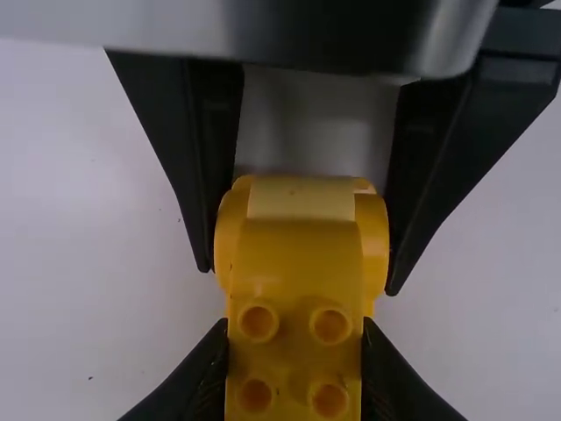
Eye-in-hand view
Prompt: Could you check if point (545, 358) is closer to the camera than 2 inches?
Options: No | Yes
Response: No

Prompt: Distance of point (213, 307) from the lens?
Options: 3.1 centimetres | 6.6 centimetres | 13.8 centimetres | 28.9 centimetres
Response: 13.8 centimetres

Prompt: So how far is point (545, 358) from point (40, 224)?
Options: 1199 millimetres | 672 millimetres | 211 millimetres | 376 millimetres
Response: 211 millimetres

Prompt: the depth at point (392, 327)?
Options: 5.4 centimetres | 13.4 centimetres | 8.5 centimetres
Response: 13.4 centimetres

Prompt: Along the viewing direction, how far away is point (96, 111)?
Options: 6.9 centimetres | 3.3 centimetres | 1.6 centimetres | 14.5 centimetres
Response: 14.5 centimetres

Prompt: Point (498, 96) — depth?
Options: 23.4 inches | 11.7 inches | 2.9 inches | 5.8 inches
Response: 2.9 inches

